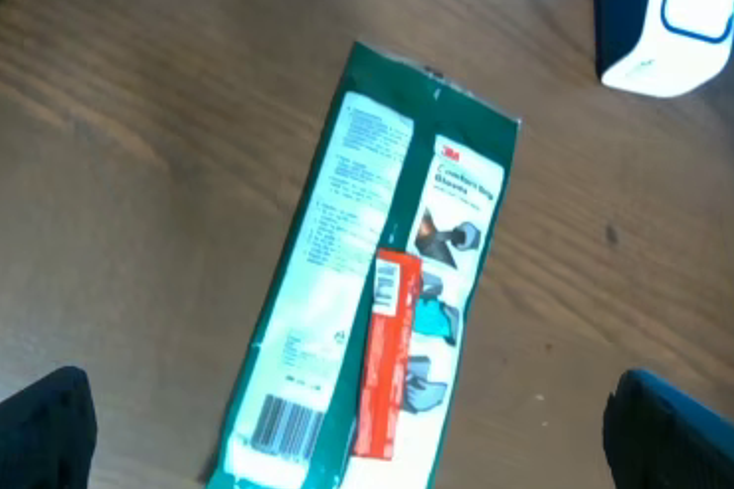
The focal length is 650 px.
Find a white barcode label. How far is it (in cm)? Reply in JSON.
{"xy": [289, 422], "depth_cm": 36.7}
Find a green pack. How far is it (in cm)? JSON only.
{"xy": [416, 145], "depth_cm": 43.5}
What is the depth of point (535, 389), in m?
0.45
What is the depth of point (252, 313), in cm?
38.4
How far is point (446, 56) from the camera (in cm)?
46.9
